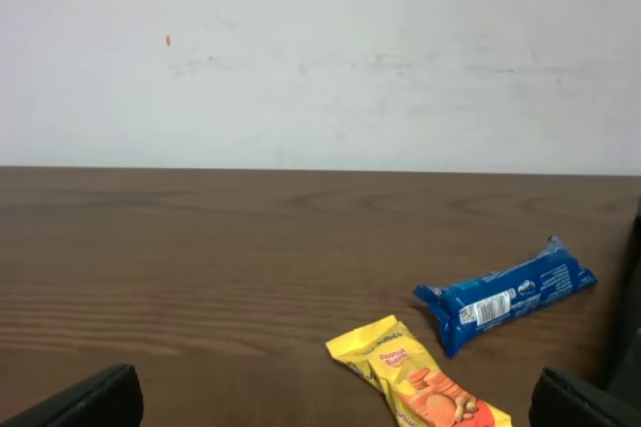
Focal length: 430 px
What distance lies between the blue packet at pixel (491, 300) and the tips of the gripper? about 25.2 cm
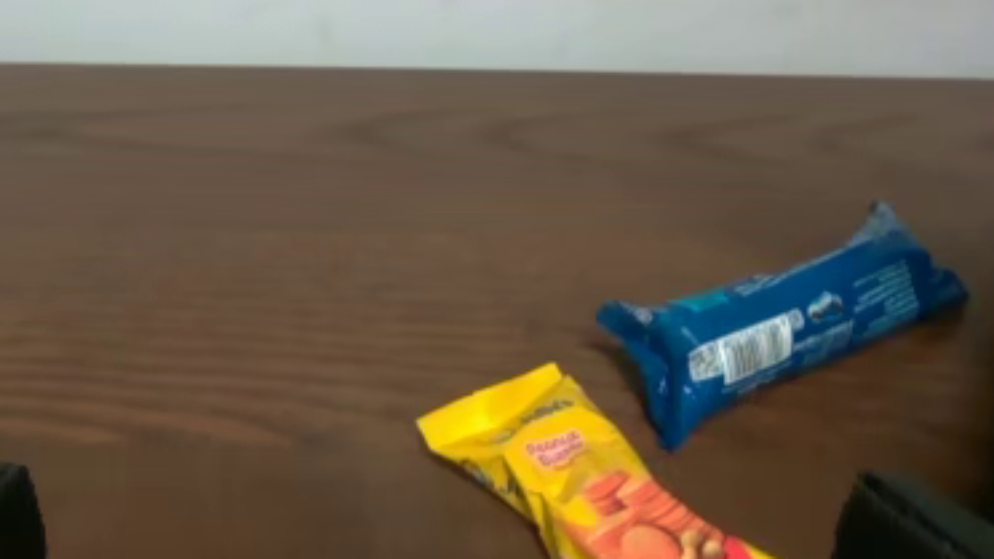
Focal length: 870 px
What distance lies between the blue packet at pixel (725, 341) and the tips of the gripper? about 24.2 cm
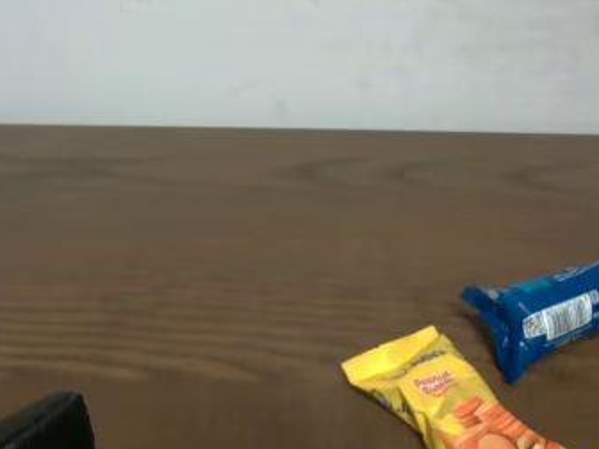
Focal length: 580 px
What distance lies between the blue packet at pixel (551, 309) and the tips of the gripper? about 24.4 cm
